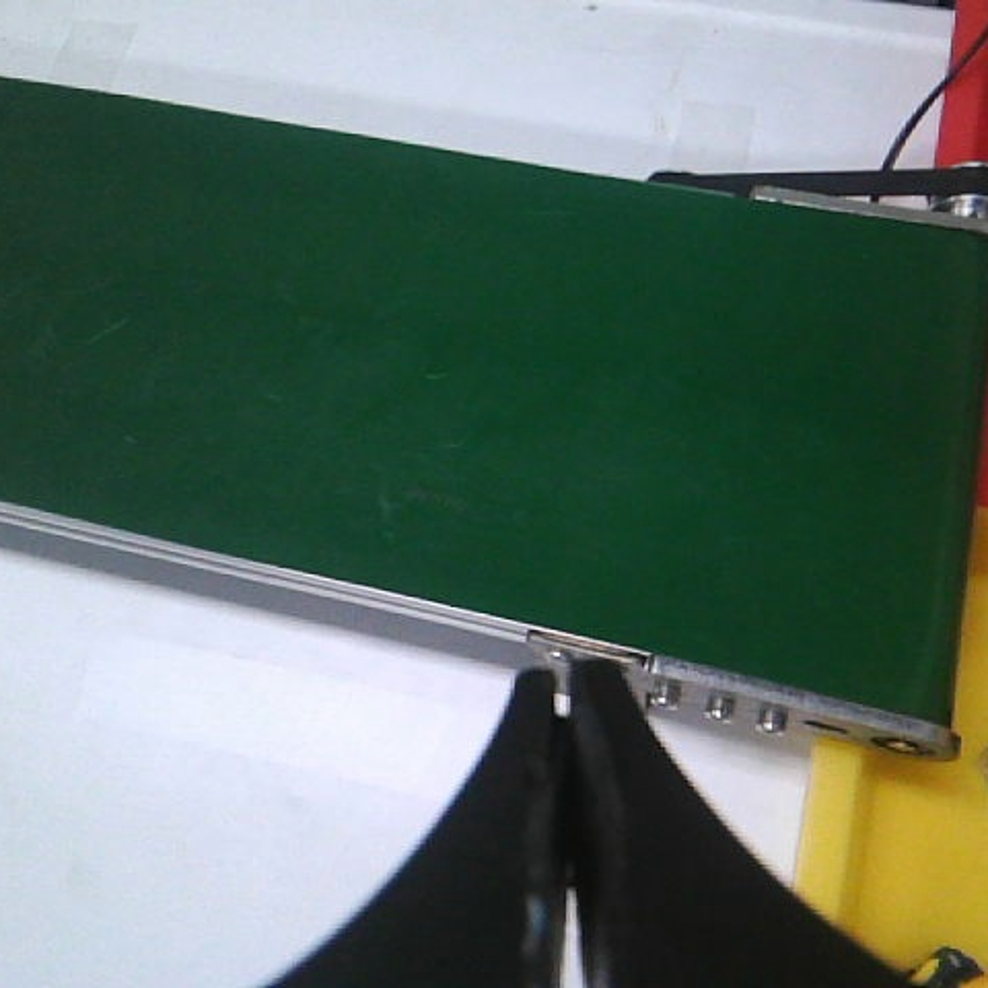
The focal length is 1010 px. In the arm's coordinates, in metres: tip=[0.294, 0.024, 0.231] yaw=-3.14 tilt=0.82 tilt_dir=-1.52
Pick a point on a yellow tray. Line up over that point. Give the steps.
Yellow tray: pixel (916, 863)
Spot straight below the gripper: (613, 867)
Offset right in the image ~ 0.090 m
Offset up in the image ~ 0.006 m
Image right, in the arm's axes = (cos(yaw), sin(yaw)) = (cos(-3.14), sin(-3.14)) = (-1.000, -0.002)
Image up, in the arm's axes = (-sin(yaw), cos(yaw)) = (0.002, -1.000)
Move = offset right * image right + offset up * image up = 0.090 * (-1.000, -0.002) + 0.006 * (0.002, -1.000) = (-0.090, -0.006) m
New position = tip + move = (0.294, 0.024) + (-0.090, -0.006) = (0.204, 0.018) m
Length of the move = sqrt((-0.090)**2 + (-0.006)**2) = 0.090 m
Lined up before the move (within 0.02 m)? 0.090 >= 0.02, so no
